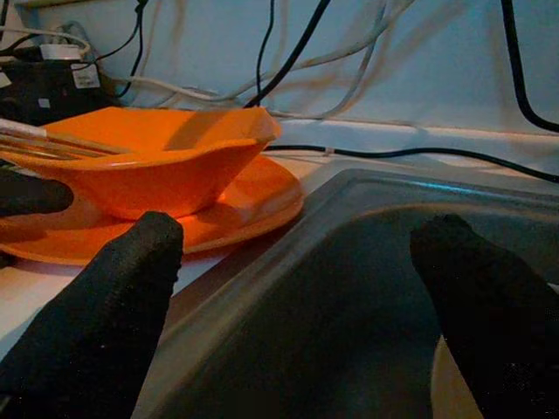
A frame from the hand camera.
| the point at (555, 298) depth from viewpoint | 6.5 cm |
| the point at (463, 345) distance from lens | 8.0 cm |
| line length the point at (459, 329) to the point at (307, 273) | 13.8 cm |
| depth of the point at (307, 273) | 21.6 cm |
